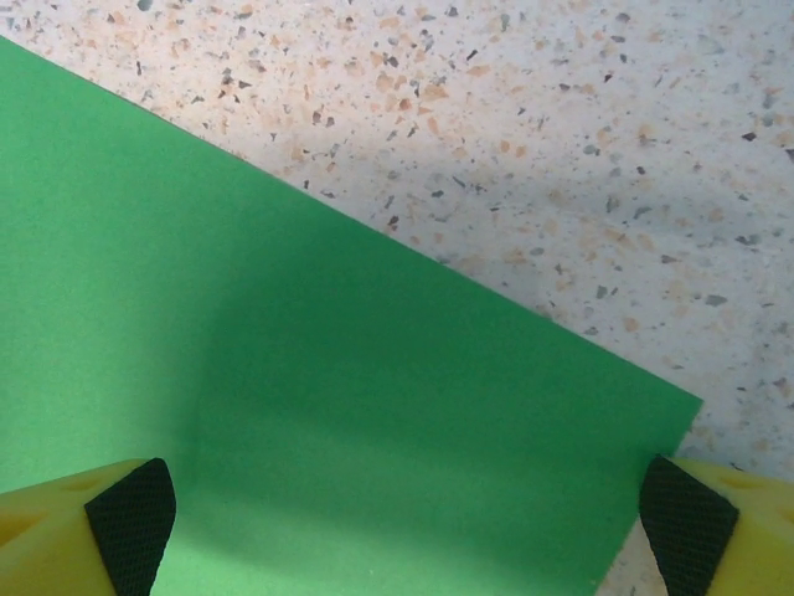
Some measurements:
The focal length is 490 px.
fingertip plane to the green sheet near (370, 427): 0.4in
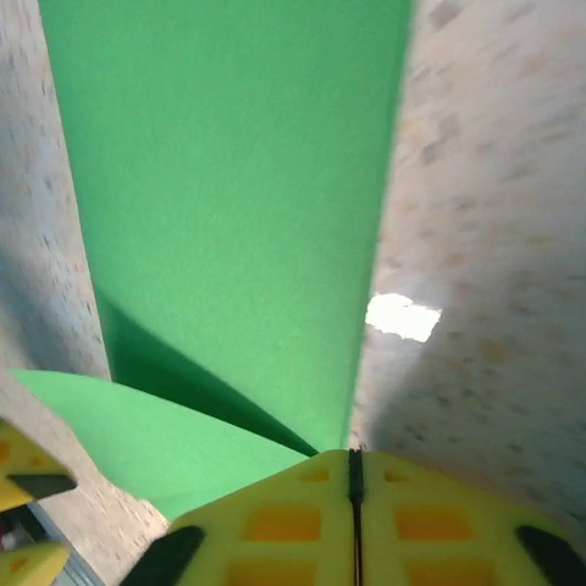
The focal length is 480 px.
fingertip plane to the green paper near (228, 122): 1.0in
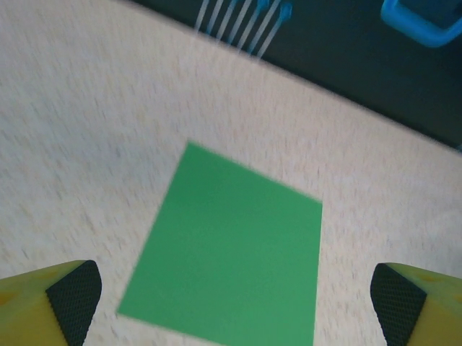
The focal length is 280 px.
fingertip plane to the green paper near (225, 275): 5.5in
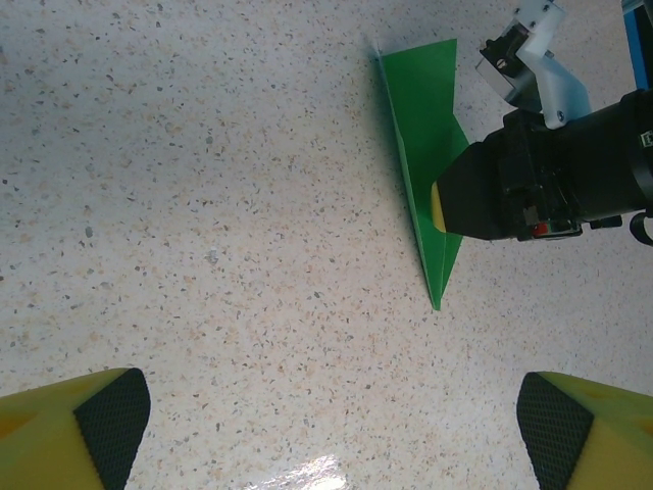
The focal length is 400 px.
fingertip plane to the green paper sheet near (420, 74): 10.2in
